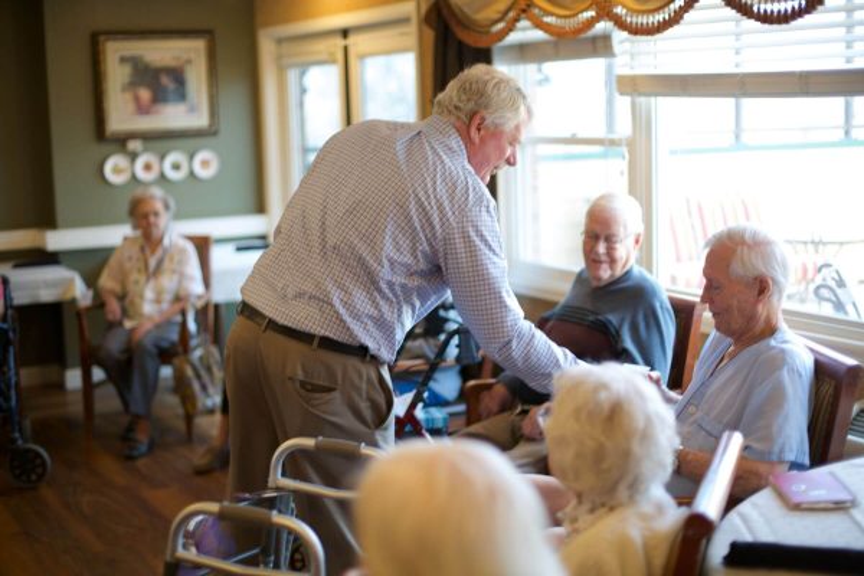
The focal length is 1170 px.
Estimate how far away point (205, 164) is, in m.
7.125
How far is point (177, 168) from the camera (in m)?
7.027
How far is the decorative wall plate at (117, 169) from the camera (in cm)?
684.8
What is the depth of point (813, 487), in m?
2.137
